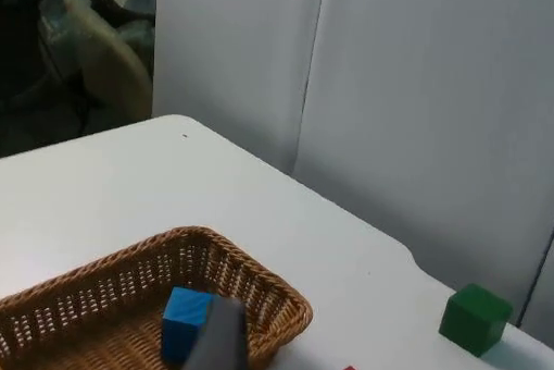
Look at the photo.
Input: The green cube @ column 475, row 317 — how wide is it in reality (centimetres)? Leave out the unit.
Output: 6.5
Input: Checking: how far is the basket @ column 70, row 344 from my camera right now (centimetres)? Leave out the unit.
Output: 66.8
